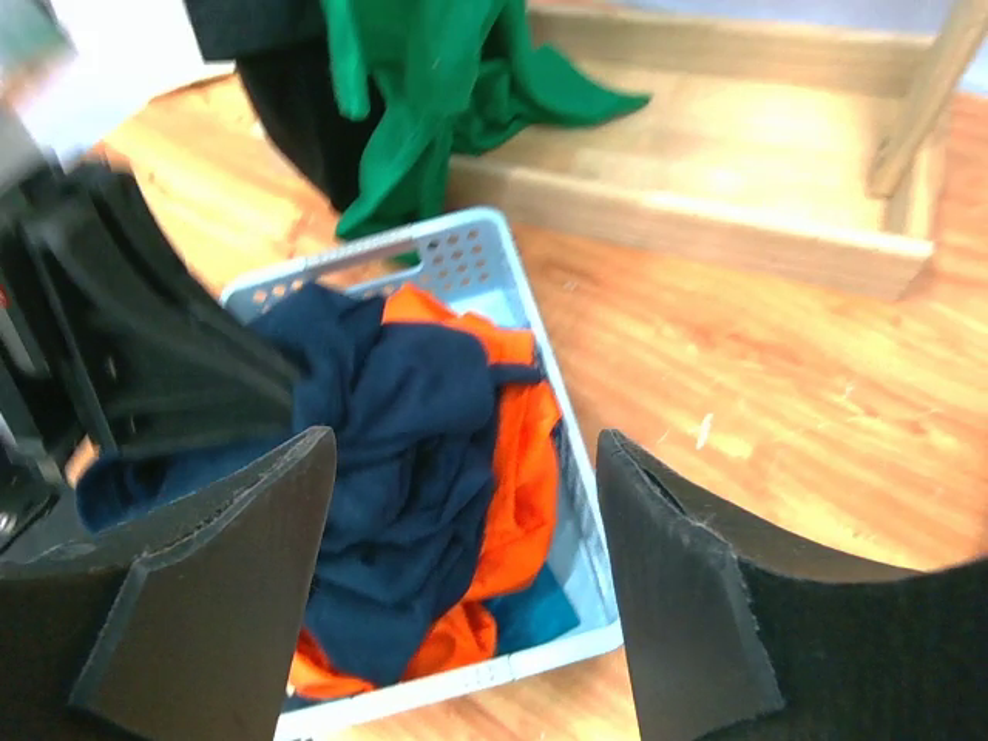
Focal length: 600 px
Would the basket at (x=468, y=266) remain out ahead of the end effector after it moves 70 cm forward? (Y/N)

N.

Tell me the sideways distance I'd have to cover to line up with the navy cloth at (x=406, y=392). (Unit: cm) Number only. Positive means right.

-3.2

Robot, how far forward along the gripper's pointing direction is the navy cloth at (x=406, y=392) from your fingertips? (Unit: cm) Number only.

8.9

